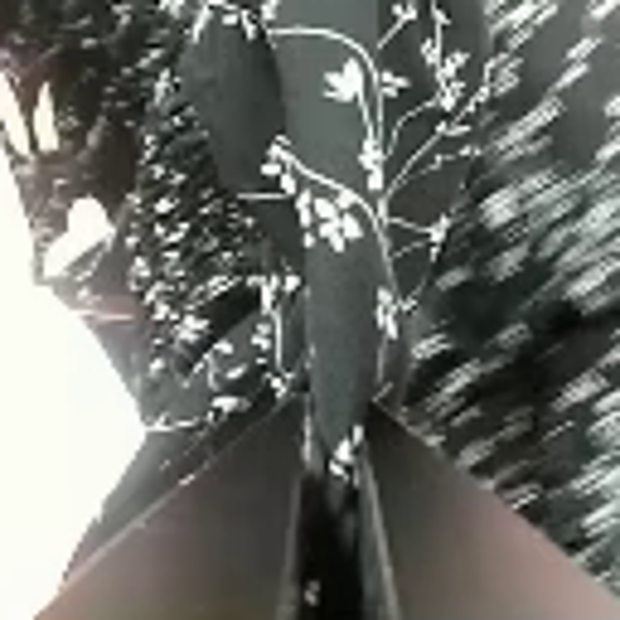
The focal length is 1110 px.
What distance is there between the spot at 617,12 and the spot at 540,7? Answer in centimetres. 3.3
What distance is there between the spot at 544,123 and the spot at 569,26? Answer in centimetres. 4.5
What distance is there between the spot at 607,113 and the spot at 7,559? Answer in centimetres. 30.9
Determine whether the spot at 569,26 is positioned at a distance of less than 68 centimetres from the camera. Yes.
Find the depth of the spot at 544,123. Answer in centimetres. 46.2
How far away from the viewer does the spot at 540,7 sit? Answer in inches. 18.5
